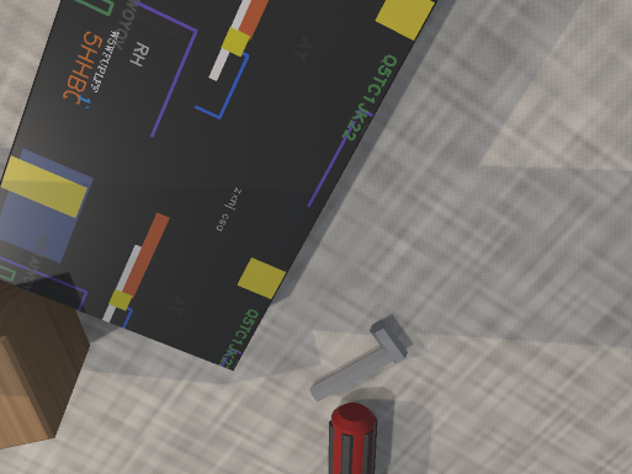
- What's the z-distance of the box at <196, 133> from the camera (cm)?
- approximately 23.1 centimeters
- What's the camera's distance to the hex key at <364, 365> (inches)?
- approximately 12.2 inches
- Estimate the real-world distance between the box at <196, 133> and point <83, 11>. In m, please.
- approximately 0.050 meters
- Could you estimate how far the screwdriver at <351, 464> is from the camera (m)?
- approximately 0.313 meters
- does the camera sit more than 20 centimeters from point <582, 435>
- yes
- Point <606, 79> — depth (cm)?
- approximately 27.2 centimeters
